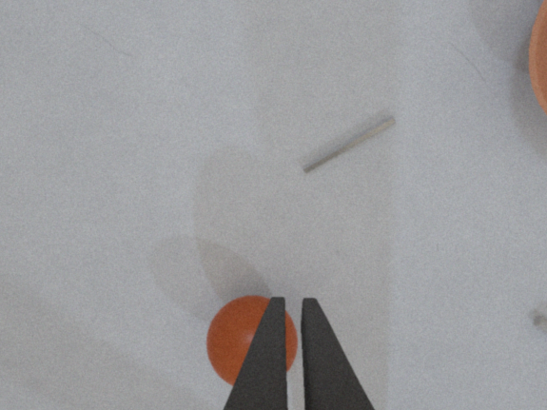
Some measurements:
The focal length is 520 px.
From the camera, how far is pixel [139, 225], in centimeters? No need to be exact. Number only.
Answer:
31
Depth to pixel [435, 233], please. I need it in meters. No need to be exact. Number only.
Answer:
0.31
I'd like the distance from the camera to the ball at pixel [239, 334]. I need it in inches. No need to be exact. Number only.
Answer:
11
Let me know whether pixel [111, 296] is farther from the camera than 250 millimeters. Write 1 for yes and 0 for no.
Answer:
1
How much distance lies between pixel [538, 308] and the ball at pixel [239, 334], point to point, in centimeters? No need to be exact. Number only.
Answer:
19
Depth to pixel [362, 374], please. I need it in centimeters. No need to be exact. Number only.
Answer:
36
